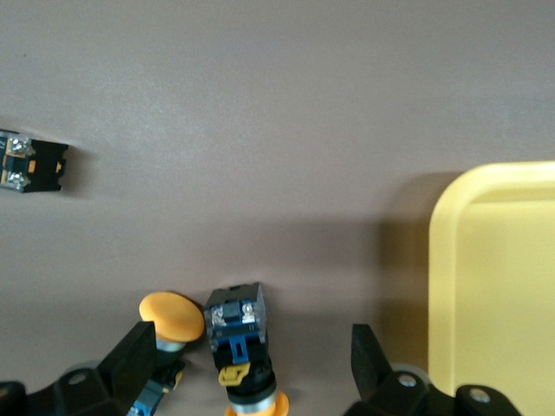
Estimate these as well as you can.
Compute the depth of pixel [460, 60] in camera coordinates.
7.9 in
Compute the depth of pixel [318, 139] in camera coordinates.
8.0 in
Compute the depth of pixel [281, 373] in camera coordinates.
8.5 in
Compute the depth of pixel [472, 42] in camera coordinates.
7.8 in
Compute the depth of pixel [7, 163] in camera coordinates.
6.6 in
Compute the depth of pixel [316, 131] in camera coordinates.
8.0 in
